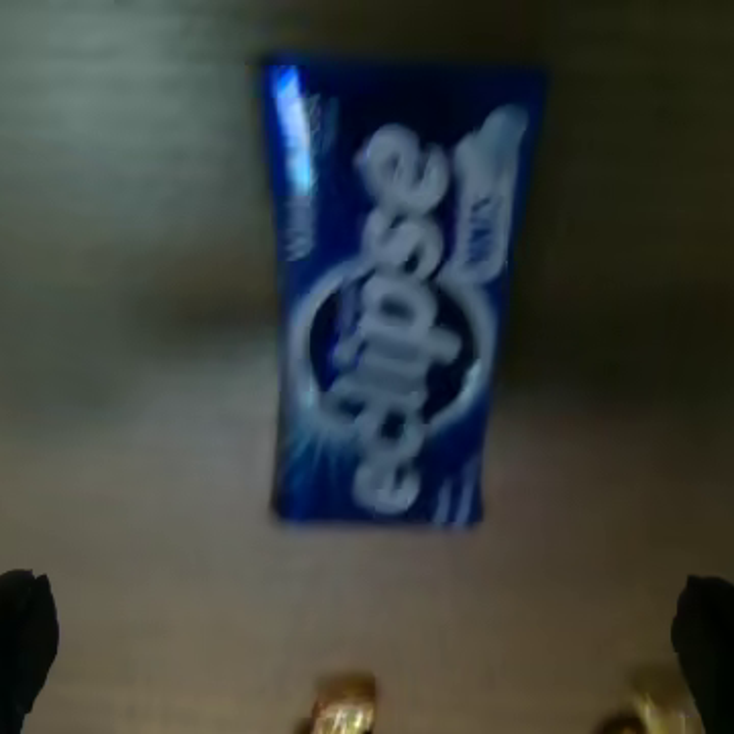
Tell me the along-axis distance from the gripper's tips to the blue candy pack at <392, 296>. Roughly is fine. The axial distance from the jaws to the blue candy pack at <392, 296> is 17 mm.
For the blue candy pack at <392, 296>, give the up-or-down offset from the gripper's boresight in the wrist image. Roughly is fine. According to the wrist camera, the blue candy pack at <392, 296> sits relative to the claw's center line at 38 mm up.
